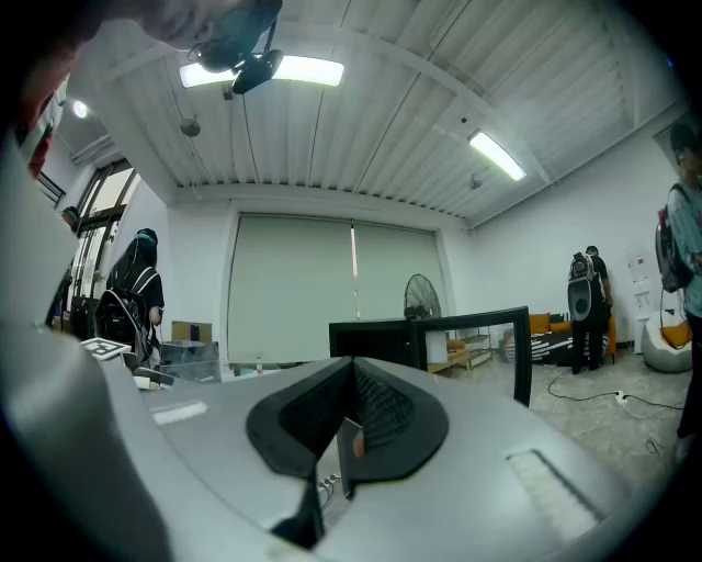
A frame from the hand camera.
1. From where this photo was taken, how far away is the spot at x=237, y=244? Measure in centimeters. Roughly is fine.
approx. 200 centimeters
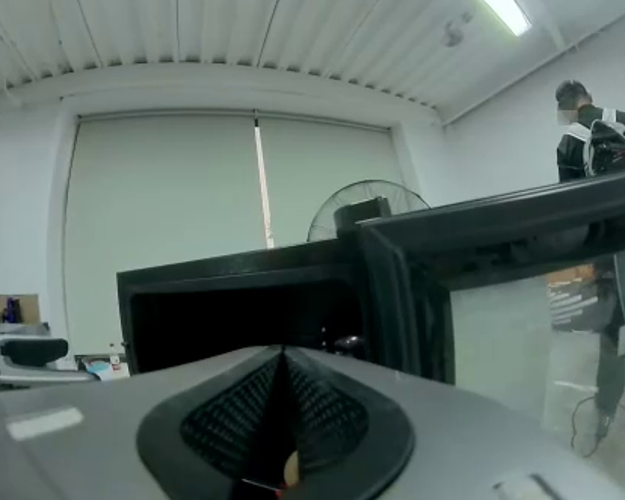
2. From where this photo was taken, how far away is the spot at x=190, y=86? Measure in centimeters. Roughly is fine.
approx. 145 centimeters
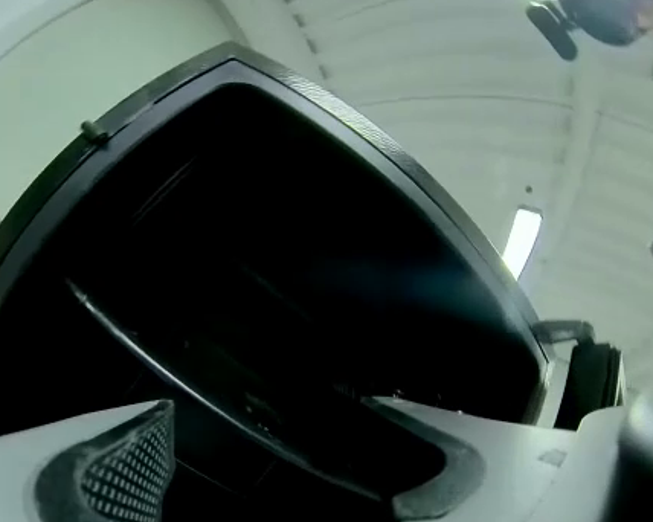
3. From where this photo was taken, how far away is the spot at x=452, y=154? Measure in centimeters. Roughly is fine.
approx. 178 centimeters
